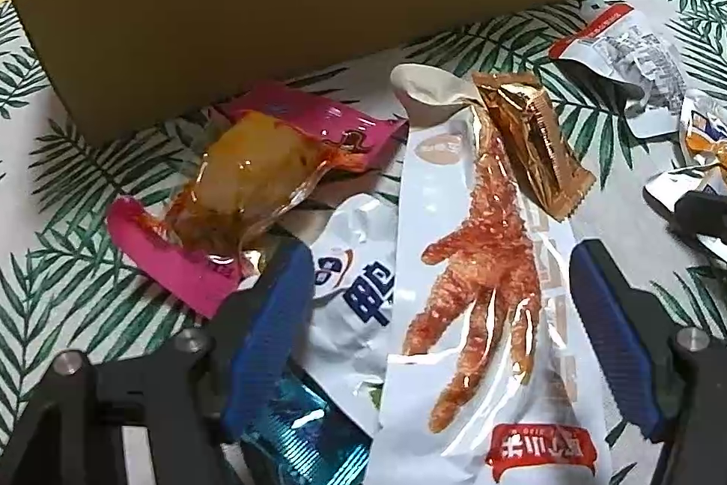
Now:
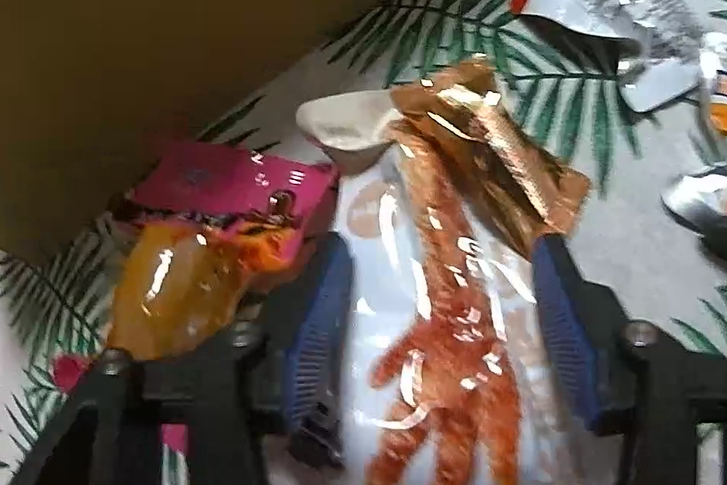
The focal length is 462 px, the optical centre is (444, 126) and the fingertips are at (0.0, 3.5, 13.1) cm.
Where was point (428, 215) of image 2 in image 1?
[483, 159]
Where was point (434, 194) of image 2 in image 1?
[490, 145]
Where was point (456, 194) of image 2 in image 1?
[504, 151]
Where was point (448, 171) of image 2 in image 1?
[501, 135]
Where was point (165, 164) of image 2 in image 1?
[251, 96]
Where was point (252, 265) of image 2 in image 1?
[331, 164]
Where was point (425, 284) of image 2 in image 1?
[472, 205]
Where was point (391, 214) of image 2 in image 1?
[452, 153]
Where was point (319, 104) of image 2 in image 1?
[412, 68]
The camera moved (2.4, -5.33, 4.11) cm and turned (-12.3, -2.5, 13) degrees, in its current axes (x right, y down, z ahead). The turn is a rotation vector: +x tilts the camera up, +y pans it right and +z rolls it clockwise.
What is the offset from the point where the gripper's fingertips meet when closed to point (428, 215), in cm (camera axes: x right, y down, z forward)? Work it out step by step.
Match in image 1: (483, 159)
Lens distortion: small
Without the rotation = (483, 159) rotated by (12.3, 2.5, -13) degrees = (499, 48)
Parallax in y = 48 − 215 = -167 px
Pixels from centre = 48 − 126 = -78 px
Depth = (focal length × move down − pixels from centre × move ahead) ÷ parallax = (462 × (-5.33) − (-78) × 4.11) ÷ (-167) = (-2462.46 − (-320.58)) ÷ (-167) = -2141.88 ÷ (-167) = 12.8 cm
Right of the camera = (x − centre x) × depth ÷ focal length = (428 − 444) × 12.8 ÷ 462 = -0.4 cm
Down from the camera = (y − centre y) × depth ÷ focal length = (215 − 126) × 12.8 ÷ 462 = 2.5 cm
From the fingertips = (right, down, depth) − fingertips = (-0.4, 2.5, 12.8) − (0.0, 3.5, 13.1) = (-0.4, -1.0, -0.3) cm
Between the fingers? yes
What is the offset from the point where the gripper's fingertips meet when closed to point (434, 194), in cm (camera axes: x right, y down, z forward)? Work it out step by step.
Match in image 1: (490, 145)
Lens distortion: small
Without the rotation = (490, 145) rotated by (12.3, 2.5, -13) degrees = (503, 32)
Parallax in y = 32 − 194 = -162 px
Pixels from centre = 32 − 126 = -94 px
Depth = (focal length × move down − pixels from centre × move ahead) ÷ parallax = (462 × (-5.33) − (-94) × 4.11) ÷ (-162) = (-2462.46 − (-386.34)) ÷ (-162) = -2076.12 ÷ (-162) = 12.8 cm
Right of the camera = (x − centre x) × depth ÷ focal length = (434 − 444) × 12.8 ÷ 462 = -0.3 cm
Down from the camera = (y − centre y) × depth ÷ focal length = (194 − 126) × 12.8 ÷ 462 = 1.9 cm
From the fingertips = (right, down, depth) − fingertips = (-0.3, 1.9, 12.8) − (0.0, 3.5, 13.1) = (-0.3, -1.6, -0.3) cm
Between the fingers? maybe
